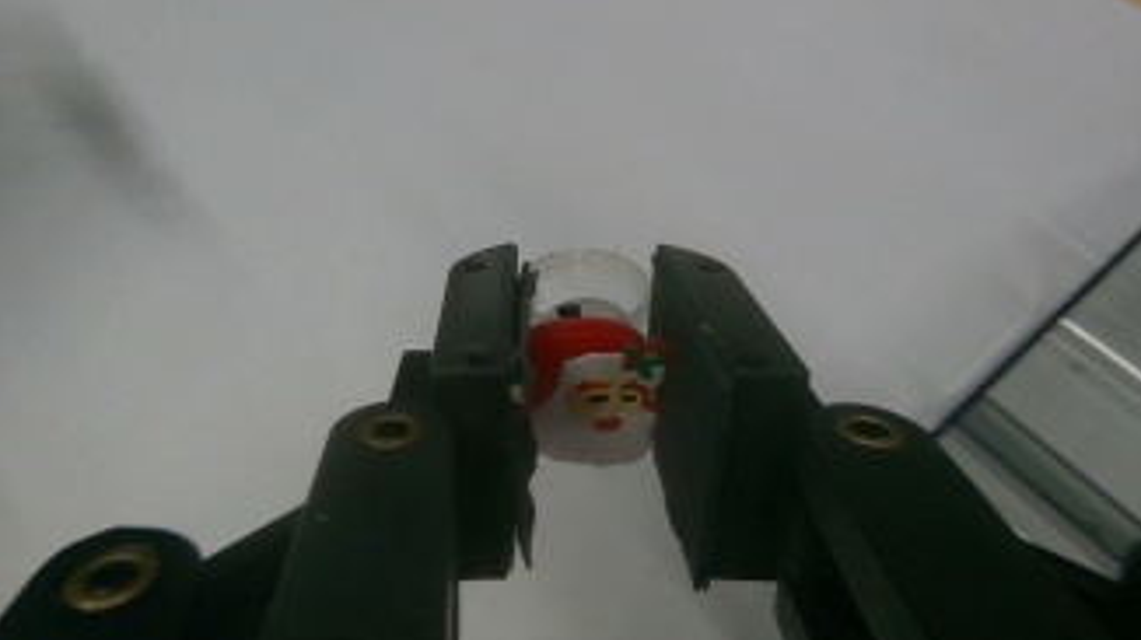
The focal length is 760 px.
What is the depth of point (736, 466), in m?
0.075
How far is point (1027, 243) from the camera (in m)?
0.231
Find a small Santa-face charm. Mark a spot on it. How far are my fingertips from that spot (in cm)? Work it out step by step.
Where the fingertips would meet: at (570, 316), depth ≈ 11.2 cm
Small Santa-face charm: at (596, 361), depth ≈ 8.3 cm
Forward = object depth - fingertip depth = 8.3 - 11.2 = -2.9 cm
Right of the fingertips ≈ 0.1 cm
Down from the fingertips ≈ 0.3 cm
Total distance = √(forward² + right² + down²) = √((-2.9)² + 0.1² + 0.3²) = 2.9 cm
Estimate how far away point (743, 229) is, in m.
0.238
